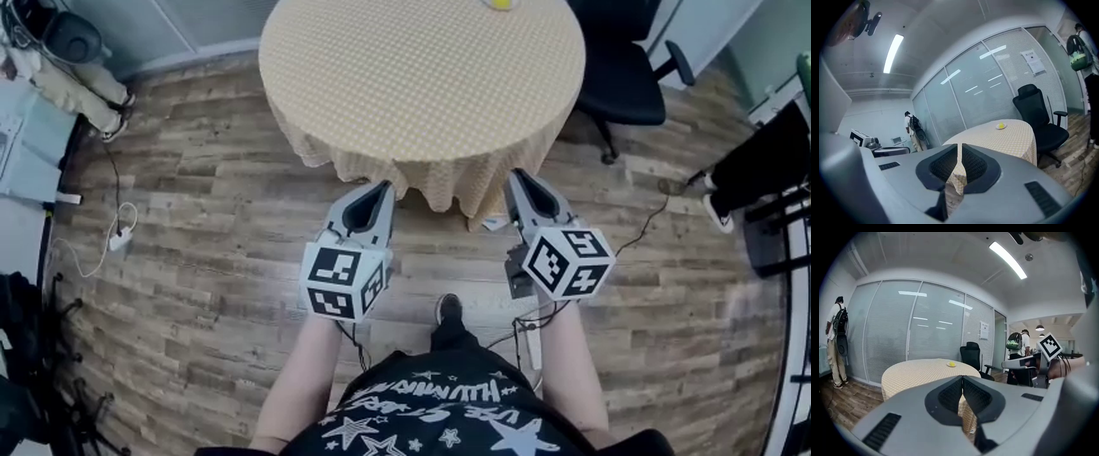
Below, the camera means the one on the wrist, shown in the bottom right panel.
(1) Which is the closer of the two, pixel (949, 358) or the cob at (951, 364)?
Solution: It looks like the cob at (951, 364) is nearer.
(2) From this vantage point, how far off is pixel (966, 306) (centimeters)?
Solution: Roughly 149.5 centimeters.
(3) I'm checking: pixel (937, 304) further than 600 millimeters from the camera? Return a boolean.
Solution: True
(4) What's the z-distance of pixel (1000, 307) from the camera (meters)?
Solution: Roughly 2.136 meters.
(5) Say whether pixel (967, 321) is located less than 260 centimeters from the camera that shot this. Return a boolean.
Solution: True
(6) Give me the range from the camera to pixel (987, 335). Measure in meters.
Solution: Estimated at 1.785 meters.
